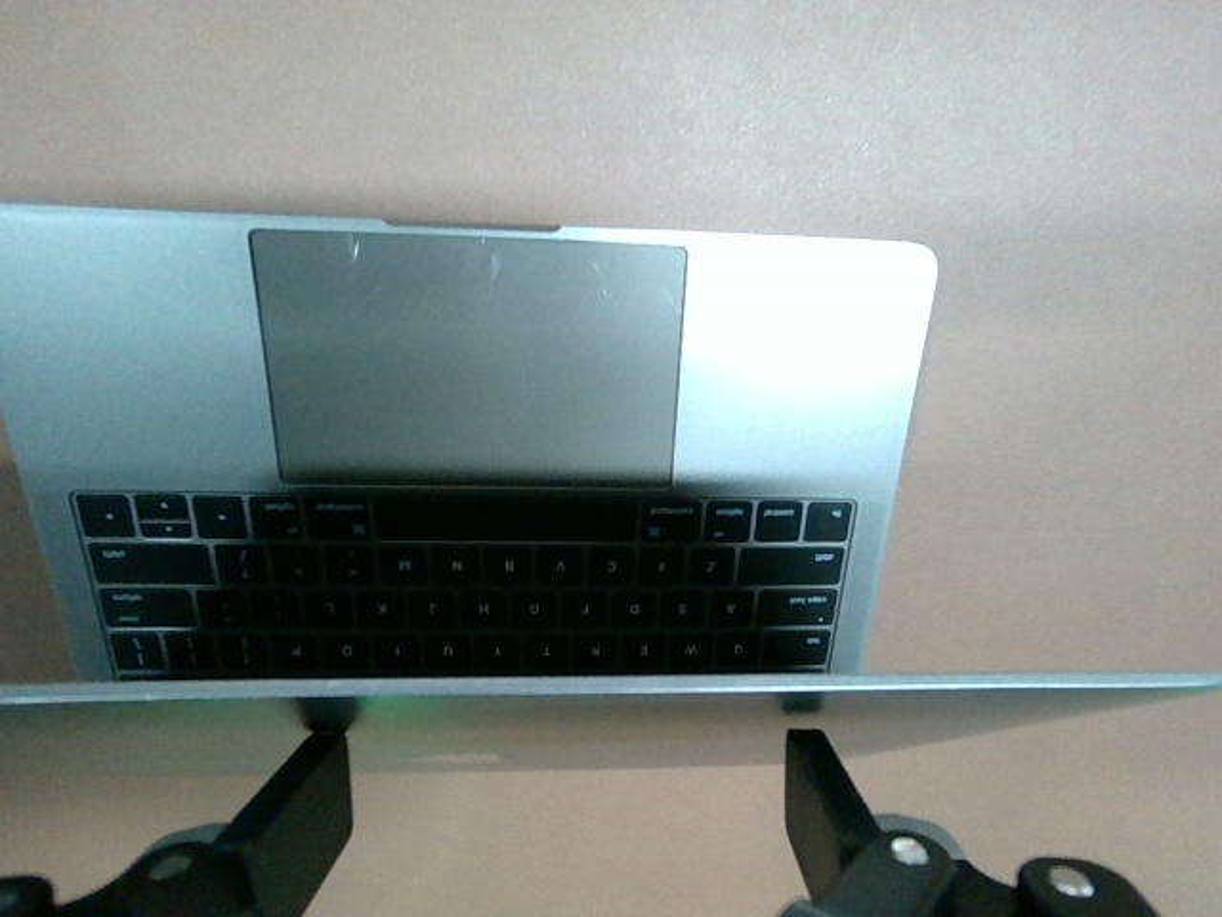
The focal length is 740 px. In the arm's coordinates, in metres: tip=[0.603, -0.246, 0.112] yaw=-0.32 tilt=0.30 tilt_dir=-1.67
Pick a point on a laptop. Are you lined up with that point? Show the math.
Laptop: at (478, 459)
Going straight down, the gripper lands at: (570, 735)
Offset right in the picture ≈ -0.029 m
Offset up in the picture ≈ 0.027 m
Picture right, in the arm's axes = (cos(yaw), sin(yaw)) = (cos(-0.32), sin(-0.32)) = (0.949, -0.315)
Picture up, in the arm's axes = (-sin(yaw), cos(yaw)) = (0.315, 0.949)
Move = offset right * picture right + offset up * picture up = -0.029 * (0.949, -0.315) + 0.027 * (0.315, 0.949) = (-0.019, 0.035) m
Target = tip + move = (0.603, -0.246) + (-0.019, 0.035) = (0.584, -0.211) m
Distance to move = sqrt((-0.019)^2 + 0.035^2) = 0.040 m
Lined up (within 0.02 m)? 0.040 >= 0.02, so no
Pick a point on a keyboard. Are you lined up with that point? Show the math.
Keyboard: at (214, 583)
Going straight down, the gripper lands at: (570, 735)
Offset right in the picture ≈ -0.127 m
Offset up in the picture ≈ -0.016 m, ignoring height (the point only appears above the landing spot because of the viewpoint)
Picture right, in the arm's axes = (cos(yaw), sin(yaw)) = (cos(-0.32), sin(-0.32)) = (0.949, -0.315)
Picture up, in the arm's axes = (-sin(yaw), cos(yaw)) = (0.315, 0.949)
Move = offset right * picture right + offset up * picture up = -0.127 * (0.949, -0.315) + (-0.016) * (0.315, 0.949) = (-0.126, 0.025) m
Target = tip + move = (0.603, -0.246) + (-0.126, 0.025) = (0.477, -0.221) m
Distance to move = sqrt((-0.126)^2 + 0.025^2) = 0.128 m
Lined up (within 0.02 m)? 0.128 >= 0.02, so no
